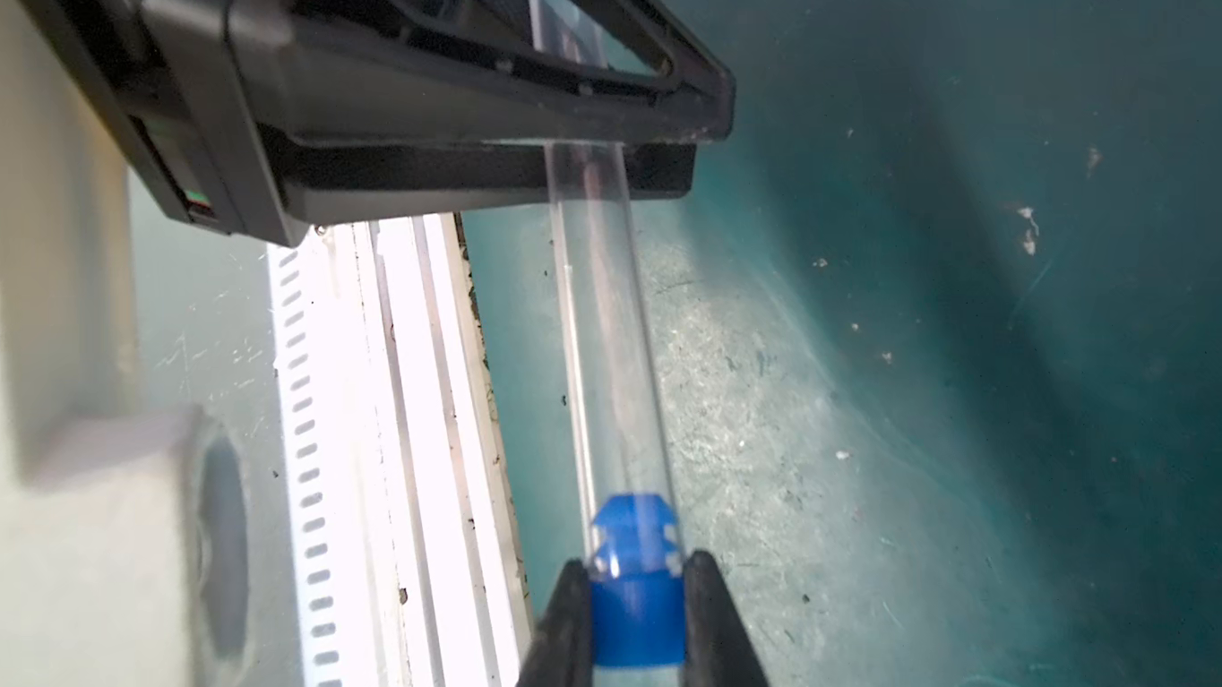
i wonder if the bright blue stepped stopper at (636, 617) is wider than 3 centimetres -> No.
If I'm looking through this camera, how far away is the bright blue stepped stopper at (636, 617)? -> 8.7 centimetres.
